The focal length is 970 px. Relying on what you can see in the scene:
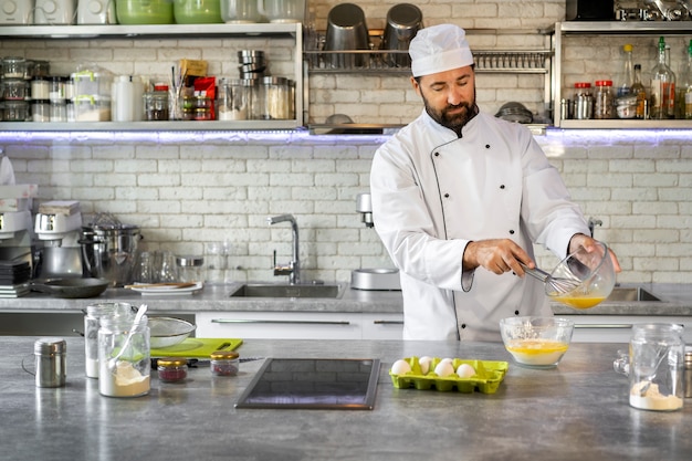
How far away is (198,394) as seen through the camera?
2.61m

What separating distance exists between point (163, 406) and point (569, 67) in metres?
3.64

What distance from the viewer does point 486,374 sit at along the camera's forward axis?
8.64 feet

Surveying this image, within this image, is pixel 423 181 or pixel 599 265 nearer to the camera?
pixel 599 265

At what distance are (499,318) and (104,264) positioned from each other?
8.20ft

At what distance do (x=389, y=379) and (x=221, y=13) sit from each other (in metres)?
2.99

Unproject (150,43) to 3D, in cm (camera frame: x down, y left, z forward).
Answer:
(-106, 111, 554)

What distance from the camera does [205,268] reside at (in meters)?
5.62

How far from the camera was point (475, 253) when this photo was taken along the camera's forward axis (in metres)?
3.14

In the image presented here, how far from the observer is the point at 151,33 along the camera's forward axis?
5184 millimetres

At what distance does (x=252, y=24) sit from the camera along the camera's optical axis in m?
5.08

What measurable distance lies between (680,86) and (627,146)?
0.42 metres

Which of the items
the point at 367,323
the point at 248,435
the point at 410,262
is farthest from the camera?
the point at 367,323

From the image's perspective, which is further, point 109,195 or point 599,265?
point 109,195

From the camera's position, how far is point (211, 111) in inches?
209

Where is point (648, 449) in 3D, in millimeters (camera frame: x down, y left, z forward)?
(475, -656, 2115)

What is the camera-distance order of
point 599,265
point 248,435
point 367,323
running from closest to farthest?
point 248,435
point 599,265
point 367,323

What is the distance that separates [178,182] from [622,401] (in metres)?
3.62

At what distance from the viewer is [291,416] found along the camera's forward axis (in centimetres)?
239

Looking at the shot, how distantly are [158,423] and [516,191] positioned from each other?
193cm

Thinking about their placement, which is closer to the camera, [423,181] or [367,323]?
[423,181]

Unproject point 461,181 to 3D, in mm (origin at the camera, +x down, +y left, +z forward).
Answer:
(-190, -452, 3814)

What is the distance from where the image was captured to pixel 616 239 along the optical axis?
5.50 metres
